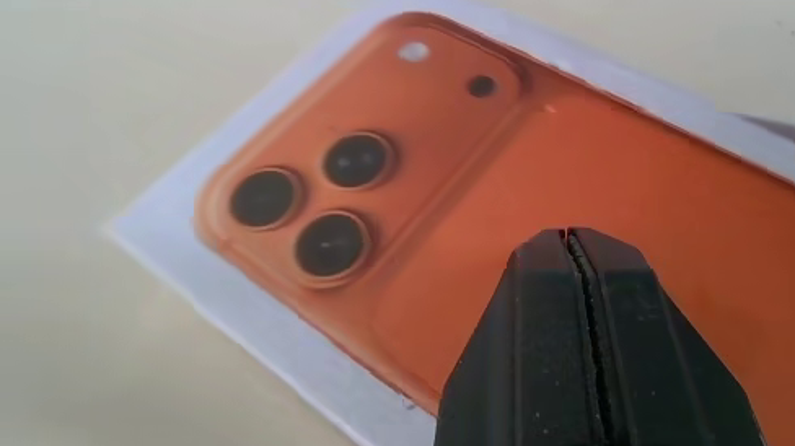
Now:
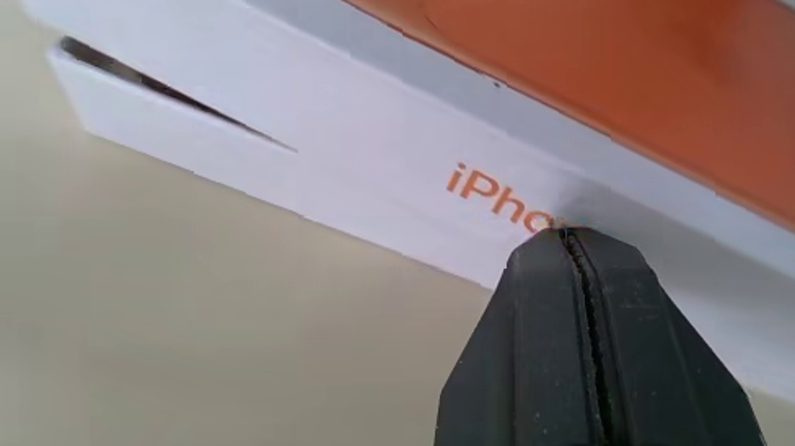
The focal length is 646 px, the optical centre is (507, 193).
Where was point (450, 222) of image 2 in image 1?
hidden
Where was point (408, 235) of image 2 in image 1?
hidden
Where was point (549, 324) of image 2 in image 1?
on the gripper
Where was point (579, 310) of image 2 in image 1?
on the gripper
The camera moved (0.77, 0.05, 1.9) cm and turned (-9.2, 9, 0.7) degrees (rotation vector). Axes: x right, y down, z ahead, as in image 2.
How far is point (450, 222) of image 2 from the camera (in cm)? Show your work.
In image 1: hidden, so can't triangulate
Depth by eye ~ 11.1 cm
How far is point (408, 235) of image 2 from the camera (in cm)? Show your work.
In image 1: hidden, so can't triangulate
Depth by eye ~ 11.8 cm
